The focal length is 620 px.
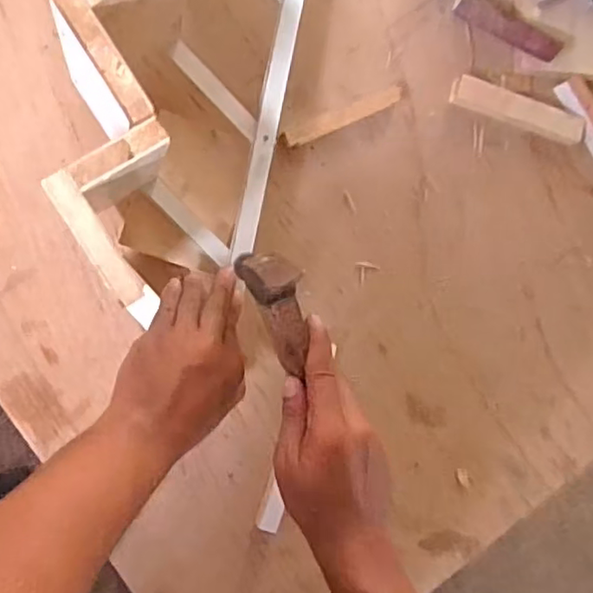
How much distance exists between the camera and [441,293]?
0.63m

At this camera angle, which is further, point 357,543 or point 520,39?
point 520,39

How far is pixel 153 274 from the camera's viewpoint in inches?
21.11

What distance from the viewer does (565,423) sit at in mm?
664

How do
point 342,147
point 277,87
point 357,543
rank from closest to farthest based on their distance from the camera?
1. point 357,543
2. point 277,87
3. point 342,147

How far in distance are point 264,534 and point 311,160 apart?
354mm

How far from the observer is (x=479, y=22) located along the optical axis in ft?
2.07

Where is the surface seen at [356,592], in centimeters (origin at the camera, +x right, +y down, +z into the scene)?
(3.9, 20.6, 43.5)

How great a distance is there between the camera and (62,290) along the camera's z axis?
1.734 ft

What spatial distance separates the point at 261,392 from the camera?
0.58 meters

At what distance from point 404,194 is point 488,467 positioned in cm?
28.4

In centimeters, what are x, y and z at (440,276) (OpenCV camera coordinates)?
(13.8, -1.9, 63.2)

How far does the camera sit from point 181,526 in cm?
56.0

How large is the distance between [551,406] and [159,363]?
424mm

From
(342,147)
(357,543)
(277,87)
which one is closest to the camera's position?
(357,543)

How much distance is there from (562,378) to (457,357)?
4.65 inches

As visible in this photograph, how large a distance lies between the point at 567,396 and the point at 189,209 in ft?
1.41

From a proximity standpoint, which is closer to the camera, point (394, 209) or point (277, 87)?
point (277, 87)

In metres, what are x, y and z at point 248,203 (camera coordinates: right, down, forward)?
(-0.043, -0.081, 0.533)

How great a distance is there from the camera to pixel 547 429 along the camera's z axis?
661 millimetres

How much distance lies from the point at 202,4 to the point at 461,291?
0.37 meters

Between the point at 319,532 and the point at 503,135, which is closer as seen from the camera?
the point at 319,532

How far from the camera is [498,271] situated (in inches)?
25.48
